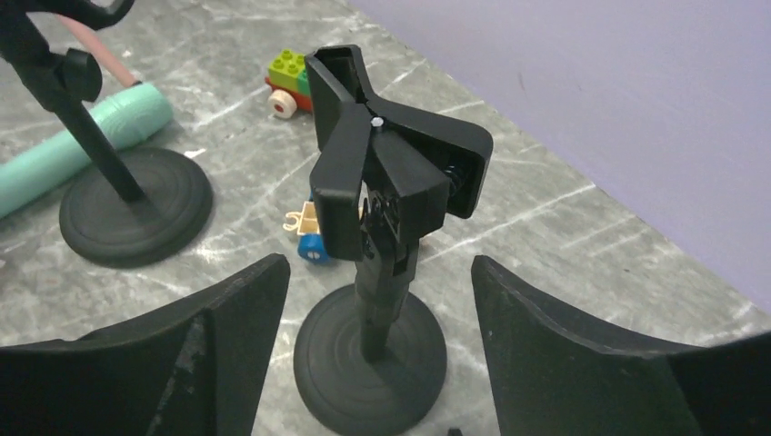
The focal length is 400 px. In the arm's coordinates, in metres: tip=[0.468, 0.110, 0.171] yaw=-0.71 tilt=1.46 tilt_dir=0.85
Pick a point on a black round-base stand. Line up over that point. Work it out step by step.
Black round-base stand: pixel (367, 399)
Spot straight below the gripper: (377, 265)
Offset right in the picture ≈ 0.001 m
Offset up in the picture ≈ -0.024 m
Picture right, in the arm's axes = (cos(yaw), sin(yaw)) = (cos(-0.71), sin(-0.71)) = (0.758, -0.652)
Picture up, in the arm's axes = (-sin(yaw), cos(yaw)) = (0.652, 0.758)
Move = offset right × picture right + offset up × picture up = 0.001 × (0.758, -0.652) + (-0.024) × (0.652, 0.758) = (-0.015, -0.019) m
New position = tip + move = (0.468, 0.110) + (-0.015, -0.019) = (0.453, 0.091) m
Length of the move = √((-0.015)² + (-0.019)²) = 0.024 m
Lined up to begin with (within 0.02 m)? 0.024 ≥ 0.02, so no
